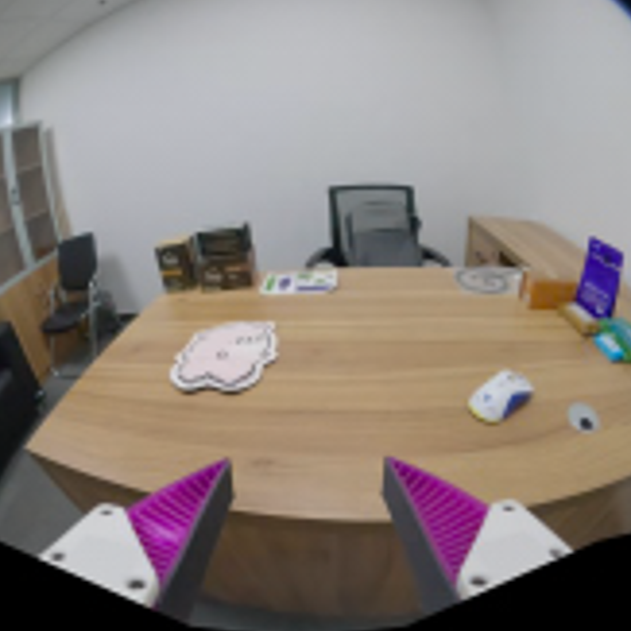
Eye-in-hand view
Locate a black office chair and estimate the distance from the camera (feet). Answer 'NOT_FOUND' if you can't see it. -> (377, 226), 4.8 feet
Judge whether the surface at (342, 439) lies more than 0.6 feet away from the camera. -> yes
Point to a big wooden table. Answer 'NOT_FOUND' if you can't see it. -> (350, 423)
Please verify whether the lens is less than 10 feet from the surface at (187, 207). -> yes
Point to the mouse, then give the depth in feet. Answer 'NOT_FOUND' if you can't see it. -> (501, 392), 1.4 feet
